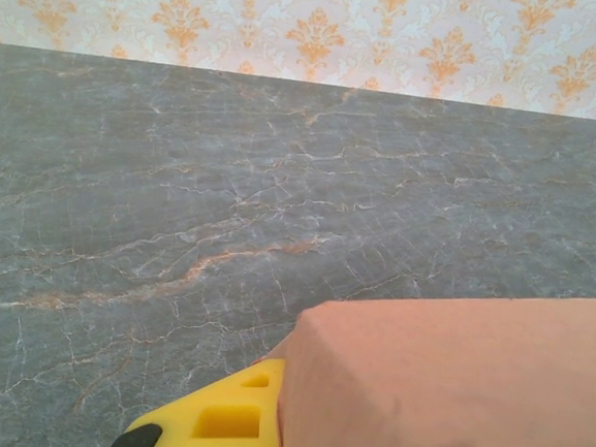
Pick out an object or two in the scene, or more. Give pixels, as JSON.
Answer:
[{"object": "paper box", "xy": [457, 387]}]

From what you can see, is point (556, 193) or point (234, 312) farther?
point (556, 193)

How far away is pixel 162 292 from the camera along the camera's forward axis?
8.44 inches

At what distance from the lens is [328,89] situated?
1.413 ft

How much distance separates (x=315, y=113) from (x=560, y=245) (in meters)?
0.228

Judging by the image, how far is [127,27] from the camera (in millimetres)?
432

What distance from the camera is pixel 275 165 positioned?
1.030 ft

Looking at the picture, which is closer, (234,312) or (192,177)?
(234,312)

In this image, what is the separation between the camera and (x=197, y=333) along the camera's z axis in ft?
0.653

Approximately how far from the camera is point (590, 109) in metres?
0.471

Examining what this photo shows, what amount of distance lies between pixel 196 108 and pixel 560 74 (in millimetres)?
388

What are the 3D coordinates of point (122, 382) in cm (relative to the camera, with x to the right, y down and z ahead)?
(-7.8, 7.1, 17.6)

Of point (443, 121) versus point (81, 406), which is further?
point (443, 121)

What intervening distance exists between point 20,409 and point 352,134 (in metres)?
0.303

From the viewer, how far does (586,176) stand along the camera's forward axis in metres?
0.358

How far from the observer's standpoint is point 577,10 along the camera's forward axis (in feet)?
1.340

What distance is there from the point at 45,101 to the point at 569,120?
518 millimetres

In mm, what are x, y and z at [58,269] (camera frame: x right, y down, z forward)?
(-131, 25, 217)
